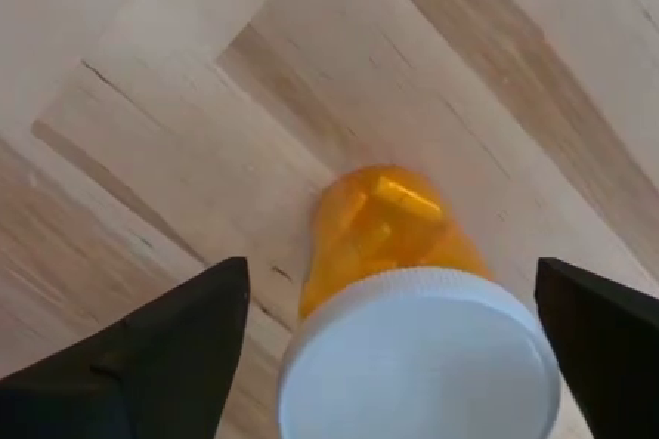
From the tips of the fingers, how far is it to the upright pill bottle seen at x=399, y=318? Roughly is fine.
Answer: 4 cm.
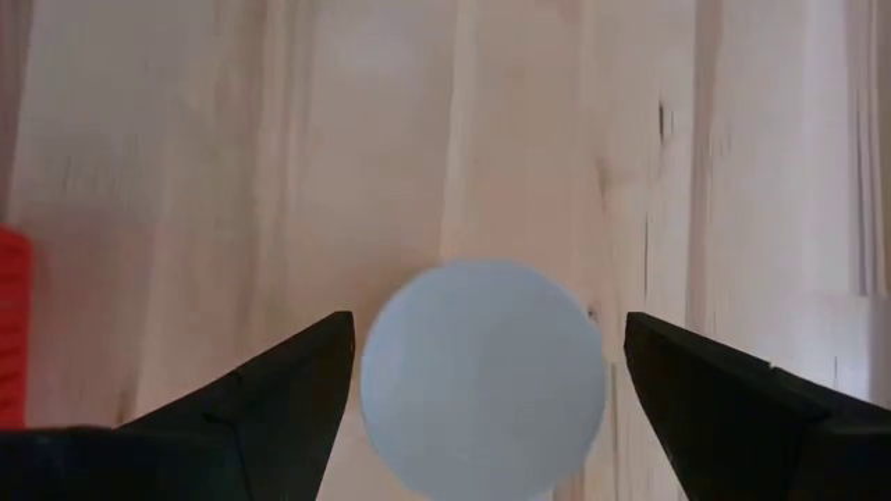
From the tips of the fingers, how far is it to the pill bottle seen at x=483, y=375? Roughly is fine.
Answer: 3 cm.
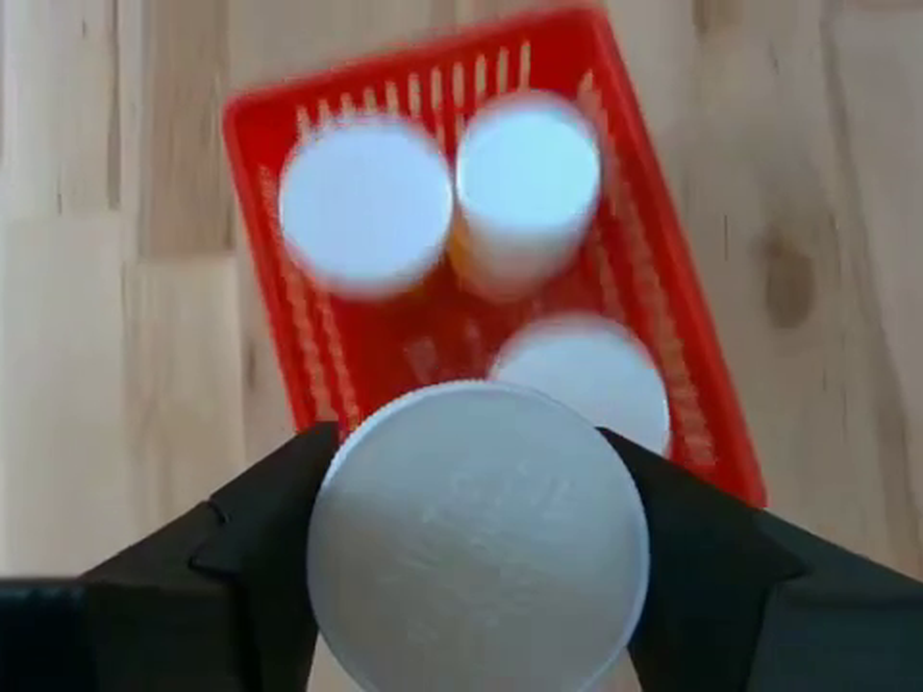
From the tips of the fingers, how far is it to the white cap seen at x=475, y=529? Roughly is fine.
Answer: 3 cm.
